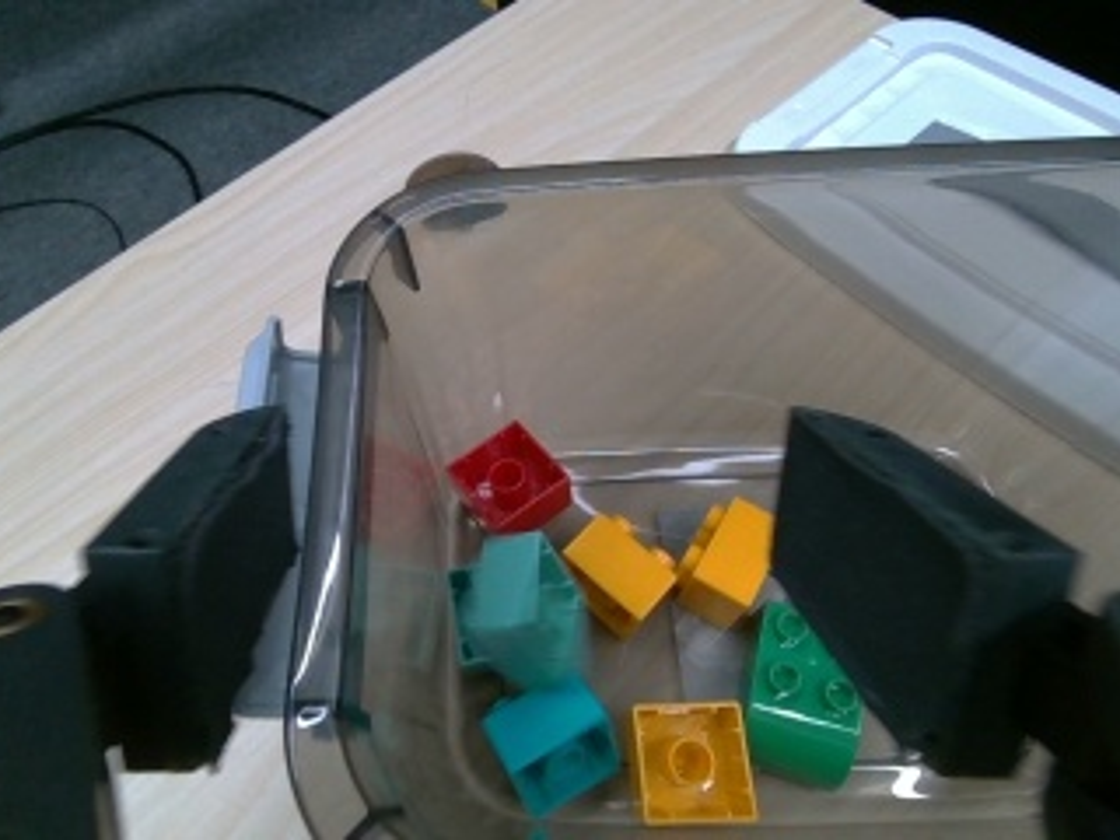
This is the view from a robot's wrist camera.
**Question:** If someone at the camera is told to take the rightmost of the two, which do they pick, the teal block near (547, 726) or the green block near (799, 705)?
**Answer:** the green block

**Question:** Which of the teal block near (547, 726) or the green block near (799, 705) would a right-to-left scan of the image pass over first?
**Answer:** the green block

